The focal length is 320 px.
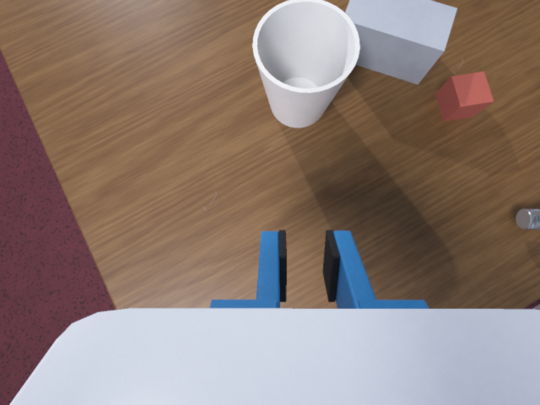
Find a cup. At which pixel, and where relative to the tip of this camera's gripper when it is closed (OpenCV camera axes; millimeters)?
[304, 57], offset (17, -143, 165)

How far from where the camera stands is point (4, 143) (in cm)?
103.5

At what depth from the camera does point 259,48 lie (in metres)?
0.23

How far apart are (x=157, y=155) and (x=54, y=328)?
90.8 cm

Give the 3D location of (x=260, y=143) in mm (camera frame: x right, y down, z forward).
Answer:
(-9, -54, 295)

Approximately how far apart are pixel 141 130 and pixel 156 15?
0.403 feet

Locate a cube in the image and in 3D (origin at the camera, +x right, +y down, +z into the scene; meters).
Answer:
(464, 96), at (0.164, -0.089, 0.271)

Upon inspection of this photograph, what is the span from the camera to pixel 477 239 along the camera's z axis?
0.906 feet

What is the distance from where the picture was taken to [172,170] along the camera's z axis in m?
0.29

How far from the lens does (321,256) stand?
0.902 feet

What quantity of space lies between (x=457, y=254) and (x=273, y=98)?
202 mm

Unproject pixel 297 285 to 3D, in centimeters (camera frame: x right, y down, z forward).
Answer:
(2.3, 7.0, 27.1)

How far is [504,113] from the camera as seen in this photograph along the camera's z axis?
0.978 ft

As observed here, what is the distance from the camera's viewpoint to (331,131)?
11.69 inches

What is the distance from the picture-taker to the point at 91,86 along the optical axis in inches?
12.16

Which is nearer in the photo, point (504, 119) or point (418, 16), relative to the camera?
point (418, 16)

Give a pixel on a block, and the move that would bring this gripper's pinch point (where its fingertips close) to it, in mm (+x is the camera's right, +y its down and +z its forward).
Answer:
[401,35], offset (94, -153, 146)

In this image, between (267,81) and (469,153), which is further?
(469,153)

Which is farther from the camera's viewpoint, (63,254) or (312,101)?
(63,254)

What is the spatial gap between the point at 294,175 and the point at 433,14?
173 mm
